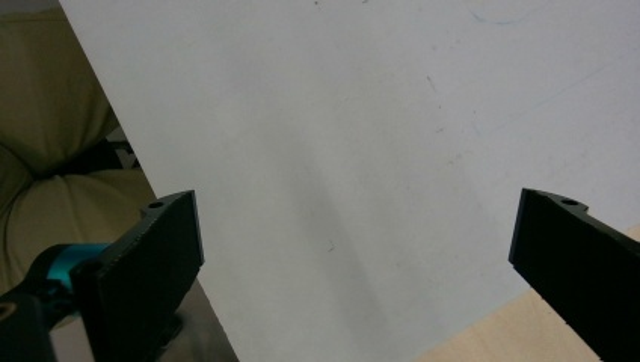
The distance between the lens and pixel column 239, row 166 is 26.0 centimeters.
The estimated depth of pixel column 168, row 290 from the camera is 8.1 centimeters.
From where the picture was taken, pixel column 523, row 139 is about 27.0 centimeters away.
